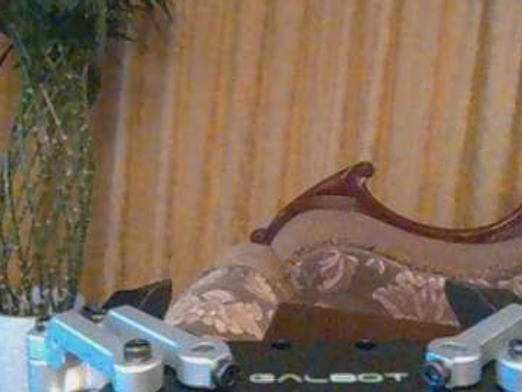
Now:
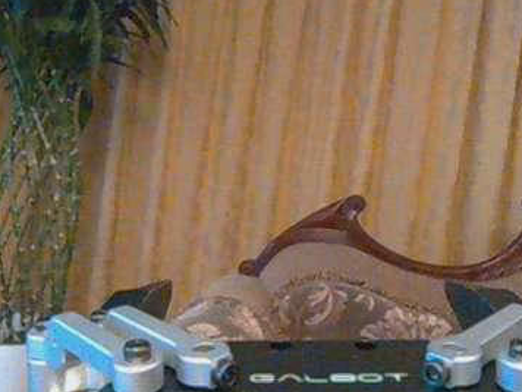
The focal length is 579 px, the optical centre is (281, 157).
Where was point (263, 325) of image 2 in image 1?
[275, 290]
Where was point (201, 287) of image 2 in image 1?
[214, 255]
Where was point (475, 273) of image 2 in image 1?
[484, 236]
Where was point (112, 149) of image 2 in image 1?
[121, 123]
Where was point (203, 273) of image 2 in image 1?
[215, 243]
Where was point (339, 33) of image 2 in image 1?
[343, 0]
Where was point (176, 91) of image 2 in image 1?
[182, 64]
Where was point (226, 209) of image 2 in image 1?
[236, 179]
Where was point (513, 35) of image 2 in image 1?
out of view
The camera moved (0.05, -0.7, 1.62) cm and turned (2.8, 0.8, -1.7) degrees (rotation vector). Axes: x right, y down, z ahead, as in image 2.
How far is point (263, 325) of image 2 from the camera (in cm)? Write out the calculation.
In image 1: (275, 290)
Lens distortion: small
Without the rotation = (275, 290) rotated by (-2.8, -0.8, 1.7) degrees = (262, 320)
Shift in y = 320 - 325 = -5 px, too small to triangulate
Estimated depth ~ 150.9 cm
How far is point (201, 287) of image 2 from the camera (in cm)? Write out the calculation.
In image 1: (214, 255)
Lens distortion: small
Without the rotation = (214, 255) rotated by (-2.8, -0.8, 1.7) degrees = (202, 282)
Shift in y = 282 - 287 = -5 px, too small to triangulate
Estimated depth ~ 246.7 cm
